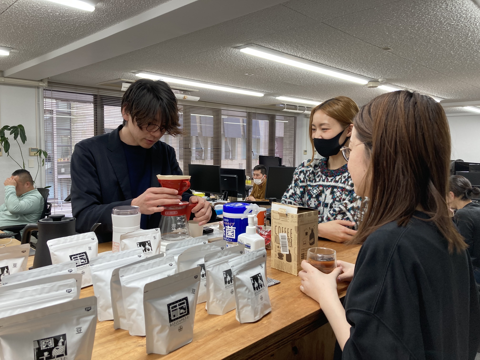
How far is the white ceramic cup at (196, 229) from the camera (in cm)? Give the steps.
Edges: (193, 220), (193, 237)
Actual size ≈ 7.1 cm
Size in pixels = 237 − 220 = 17 px
Focal length ≈ 340 px
Depth = focal length × actual size ÷ size in pixels = 340 × 7.1 ÷ 17 = 142.0 cm
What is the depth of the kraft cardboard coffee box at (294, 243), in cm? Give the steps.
Edges: (295, 205), (295, 275)
Actual size ≈ 24.4 cm
Size in pixels = 275 − 205 = 70 px
Depth = focal length × actual size ÷ size in pixels = 340 × 24.4 ÷ 70 = 118.5 cm
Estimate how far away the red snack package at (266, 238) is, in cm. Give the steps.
Edges: (267, 229), (267, 248)
Actual size ≈ 7.9 cm
Size in pixels = 248 − 229 = 19 px
Depth = focal length × actual size ÷ size in pixels = 340 × 7.9 ÷ 19 = 141.4 cm
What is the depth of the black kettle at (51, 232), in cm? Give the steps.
Edges: (22, 234), (75, 234)
Actual size ≈ 16.2 cm
Size in pixels = 75 − 22 = 53 px
Depth = focal length × actual size ÷ size in pixels = 340 × 16.2 ÷ 53 = 103.9 cm
